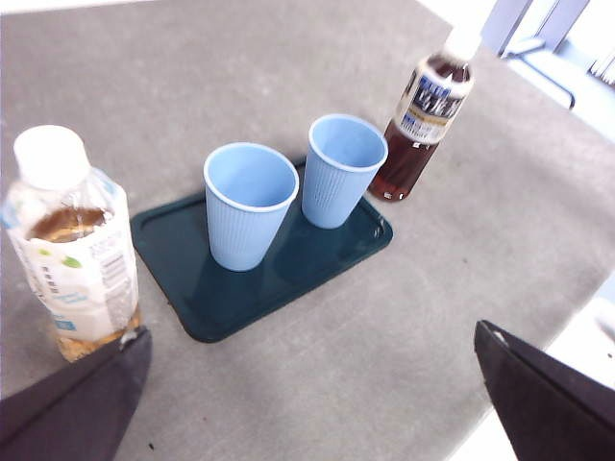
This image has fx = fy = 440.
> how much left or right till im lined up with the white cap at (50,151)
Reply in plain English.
About 13.4 centimetres to the left, I think.
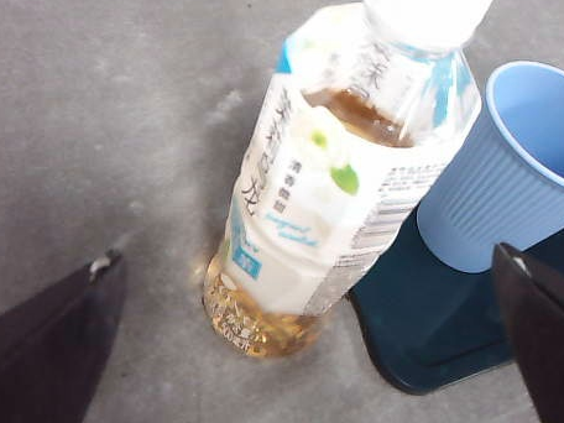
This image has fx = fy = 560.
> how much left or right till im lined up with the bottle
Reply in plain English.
About 1.6 centimetres to the right, I think.
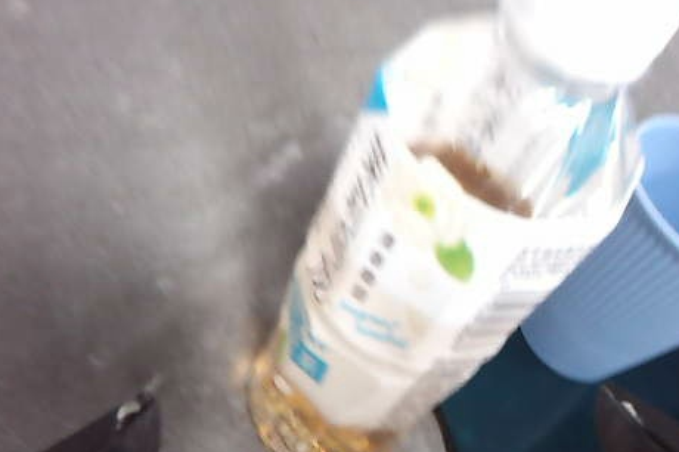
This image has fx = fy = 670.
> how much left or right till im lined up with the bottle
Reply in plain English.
About 2.1 centimetres to the right, I think.
